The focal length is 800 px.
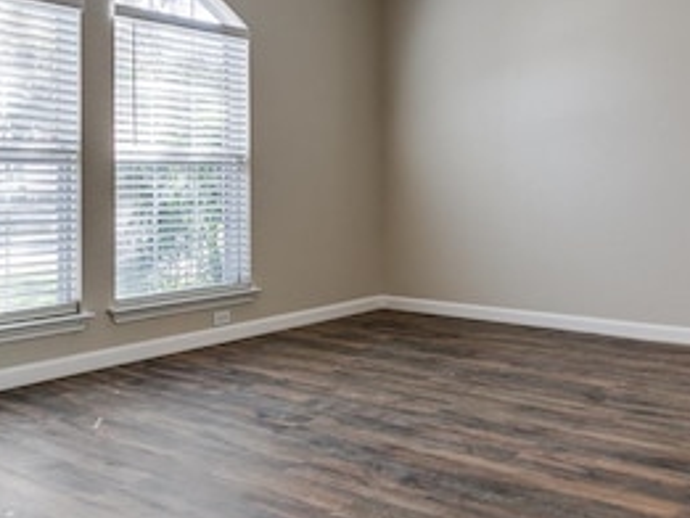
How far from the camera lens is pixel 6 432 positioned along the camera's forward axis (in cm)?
332

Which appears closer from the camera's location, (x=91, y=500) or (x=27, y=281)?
(x=91, y=500)

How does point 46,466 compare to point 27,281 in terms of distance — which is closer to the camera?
point 46,466

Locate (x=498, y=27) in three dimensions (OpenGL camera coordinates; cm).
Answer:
(105, 158, -523)

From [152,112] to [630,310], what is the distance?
3055 millimetres

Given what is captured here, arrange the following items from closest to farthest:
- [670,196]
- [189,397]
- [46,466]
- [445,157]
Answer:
[46,466]
[189,397]
[670,196]
[445,157]

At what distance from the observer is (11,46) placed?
3797 mm

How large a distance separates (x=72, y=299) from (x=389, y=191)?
8.45ft

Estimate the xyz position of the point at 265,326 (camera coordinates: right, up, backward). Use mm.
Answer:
(-493, -411, -5206)

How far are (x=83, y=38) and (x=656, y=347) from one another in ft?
11.7

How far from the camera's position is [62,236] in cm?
411

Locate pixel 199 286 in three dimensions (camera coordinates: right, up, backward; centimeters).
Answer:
(-85, -15, -482)

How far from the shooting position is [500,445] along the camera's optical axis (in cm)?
303

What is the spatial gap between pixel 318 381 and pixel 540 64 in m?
2.57

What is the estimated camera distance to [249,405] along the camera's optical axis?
3.61 meters

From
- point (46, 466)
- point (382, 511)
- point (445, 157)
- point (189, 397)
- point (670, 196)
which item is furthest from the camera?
point (445, 157)

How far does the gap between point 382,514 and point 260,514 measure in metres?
0.36

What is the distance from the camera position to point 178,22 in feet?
14.7

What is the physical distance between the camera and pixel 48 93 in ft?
13.0

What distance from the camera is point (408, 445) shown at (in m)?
3.06

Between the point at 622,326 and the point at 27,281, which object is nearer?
the point at 27,281

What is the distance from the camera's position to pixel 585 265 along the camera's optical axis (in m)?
4.97

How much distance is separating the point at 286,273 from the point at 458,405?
206cm
